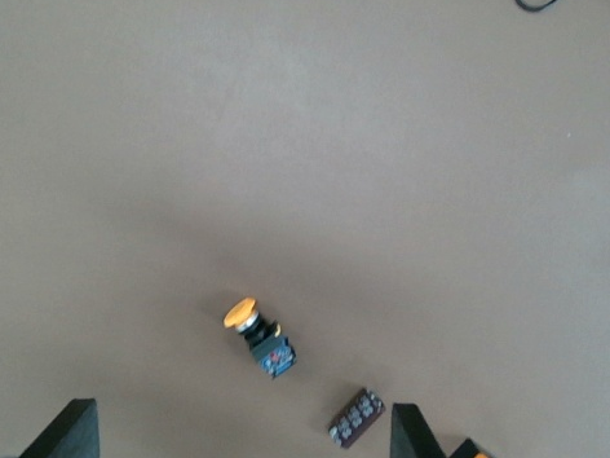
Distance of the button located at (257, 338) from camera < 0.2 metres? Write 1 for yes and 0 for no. 0
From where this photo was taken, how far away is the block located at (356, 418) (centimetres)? About 52.4 centimetres from the camera.
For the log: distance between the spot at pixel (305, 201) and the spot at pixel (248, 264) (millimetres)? Roughly 88 millimetres in a straight line.
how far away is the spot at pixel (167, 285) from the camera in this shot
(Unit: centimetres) Looks like 51.8 centimetres.
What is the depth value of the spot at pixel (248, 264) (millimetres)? I'd estimate 519 millimetres.
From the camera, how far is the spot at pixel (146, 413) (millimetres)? 538 millimetres or so.
